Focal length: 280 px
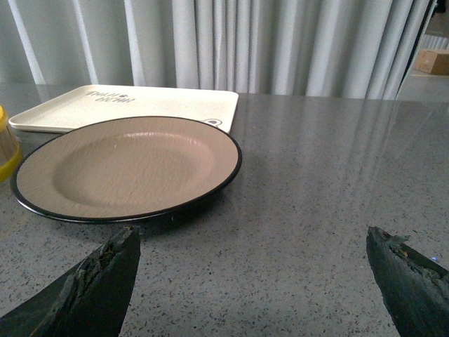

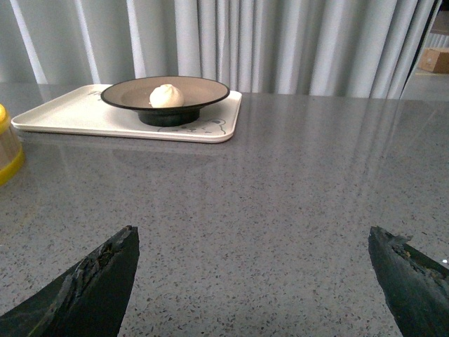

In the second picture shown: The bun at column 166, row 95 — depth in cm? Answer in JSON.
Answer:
{"value_cm": 46.6}
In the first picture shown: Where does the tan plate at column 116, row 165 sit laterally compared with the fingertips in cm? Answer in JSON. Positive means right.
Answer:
{"right_cm": -13.8}
